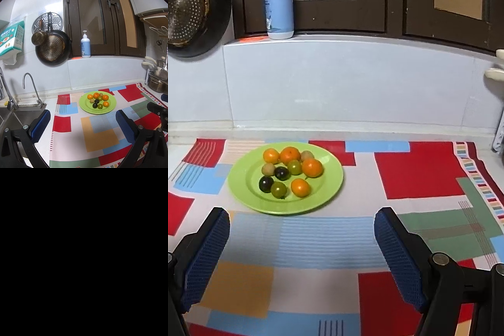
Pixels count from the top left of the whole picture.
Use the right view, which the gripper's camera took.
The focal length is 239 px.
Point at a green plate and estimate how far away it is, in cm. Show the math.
Pixel: (329, 184)
Edge pixels: (228, 178), (342, 178)
Size in the image = 342 - 228 = 114 px
Actual size ≈ 21.7 cm
Depth = focal length × actual size / size in the image = 239 × 21.7 / 114 = 45.5 cm
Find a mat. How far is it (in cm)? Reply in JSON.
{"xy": [414, 177], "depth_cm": 44.8}
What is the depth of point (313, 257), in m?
0.307
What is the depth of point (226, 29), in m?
0.475
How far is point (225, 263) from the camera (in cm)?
29.7
